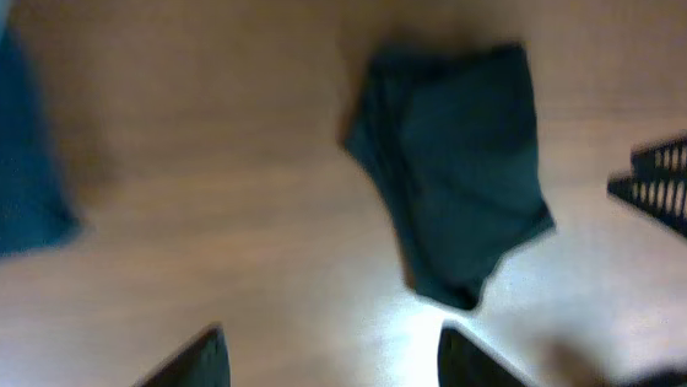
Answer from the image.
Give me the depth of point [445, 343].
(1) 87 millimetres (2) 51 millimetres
1
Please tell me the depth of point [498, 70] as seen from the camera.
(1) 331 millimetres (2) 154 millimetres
1
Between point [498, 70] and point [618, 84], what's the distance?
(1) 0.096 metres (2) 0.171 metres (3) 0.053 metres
2
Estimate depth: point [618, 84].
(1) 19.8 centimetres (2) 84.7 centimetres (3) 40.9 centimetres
3
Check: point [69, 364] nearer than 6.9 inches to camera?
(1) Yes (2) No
2
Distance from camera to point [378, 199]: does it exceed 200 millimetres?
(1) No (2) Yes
2
